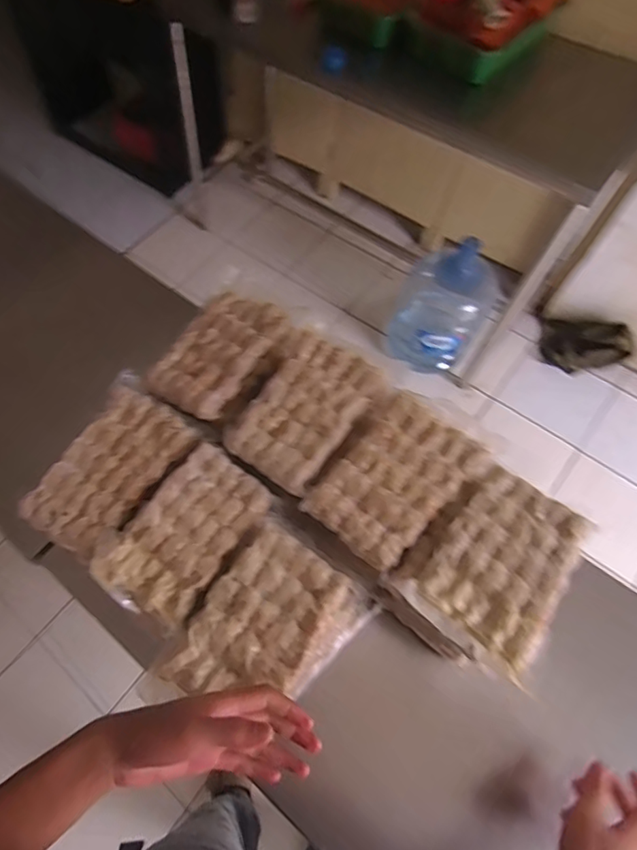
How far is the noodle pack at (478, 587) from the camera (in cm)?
57.9
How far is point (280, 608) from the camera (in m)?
0.537
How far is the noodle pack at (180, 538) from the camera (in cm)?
59.9
